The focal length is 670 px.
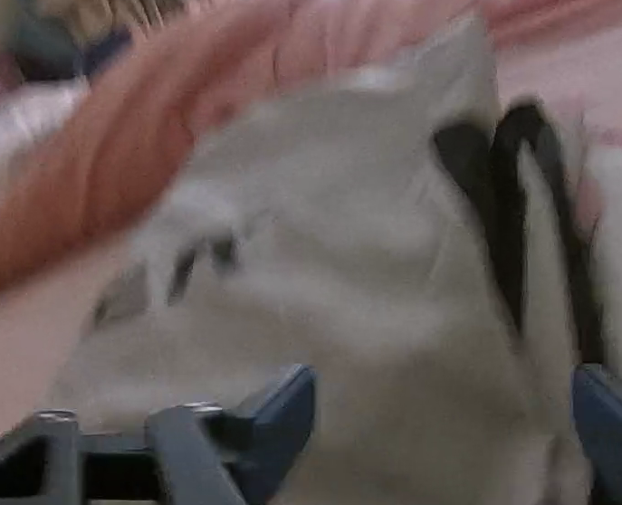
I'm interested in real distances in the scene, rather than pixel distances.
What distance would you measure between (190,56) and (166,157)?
0.410ft

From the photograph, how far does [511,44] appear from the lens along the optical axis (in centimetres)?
63.1

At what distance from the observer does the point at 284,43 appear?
2.506 ft

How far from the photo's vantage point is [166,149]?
30.51 inches

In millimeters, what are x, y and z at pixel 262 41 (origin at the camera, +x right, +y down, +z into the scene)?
(-64, -249, 782)

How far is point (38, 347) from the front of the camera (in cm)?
50.7

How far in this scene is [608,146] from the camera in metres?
0.340

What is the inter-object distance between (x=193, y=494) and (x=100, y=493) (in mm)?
18

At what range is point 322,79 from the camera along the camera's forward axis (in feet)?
2.406

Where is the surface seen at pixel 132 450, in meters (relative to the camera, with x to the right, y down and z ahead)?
(-0.024, 0.026, 0.085)

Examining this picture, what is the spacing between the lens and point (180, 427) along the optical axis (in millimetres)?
90

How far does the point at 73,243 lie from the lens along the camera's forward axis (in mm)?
823

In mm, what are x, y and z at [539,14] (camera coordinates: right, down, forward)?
(233, -251, 650)

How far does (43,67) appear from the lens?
2.439 metres
